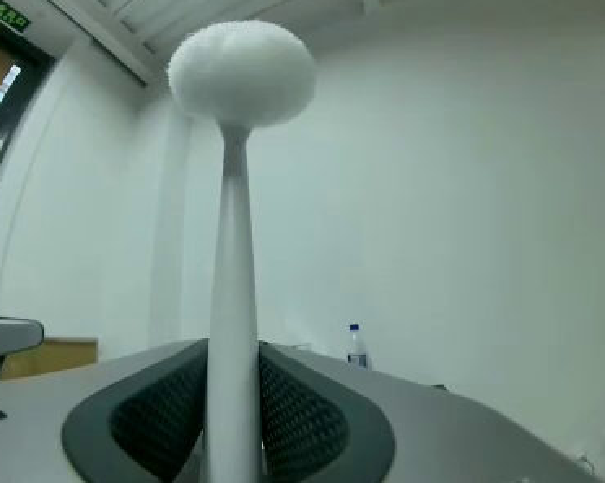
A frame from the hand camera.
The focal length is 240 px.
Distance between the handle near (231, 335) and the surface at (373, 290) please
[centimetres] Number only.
91.9
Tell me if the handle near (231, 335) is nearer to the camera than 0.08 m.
Nope
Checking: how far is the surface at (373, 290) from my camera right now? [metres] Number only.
0.954
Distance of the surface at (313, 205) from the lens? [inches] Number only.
43.3
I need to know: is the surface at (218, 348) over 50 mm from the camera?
Yep
